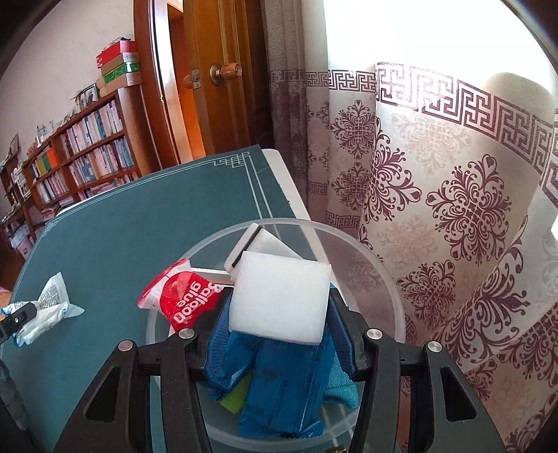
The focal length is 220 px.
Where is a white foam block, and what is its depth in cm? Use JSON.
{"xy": [283, 296], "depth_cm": 10.5}
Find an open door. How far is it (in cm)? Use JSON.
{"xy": [216, 87], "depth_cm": 48.1}
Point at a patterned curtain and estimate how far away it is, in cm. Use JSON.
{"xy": [436, 195], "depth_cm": 19.8}
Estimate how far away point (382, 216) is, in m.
0.26
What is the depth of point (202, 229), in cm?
29.8
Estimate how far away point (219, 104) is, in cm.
51.8
